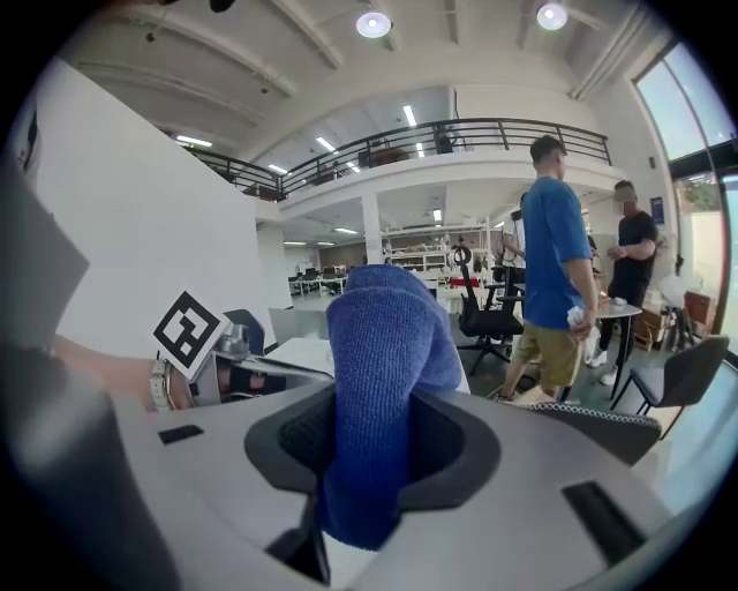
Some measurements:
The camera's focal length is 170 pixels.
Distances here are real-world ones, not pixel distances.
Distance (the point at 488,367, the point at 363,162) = 4.3 meters
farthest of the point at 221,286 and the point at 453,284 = The point at 453,284
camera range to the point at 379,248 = 3.1 meters
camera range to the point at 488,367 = 1.4 meters
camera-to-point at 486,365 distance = 1.4 meters
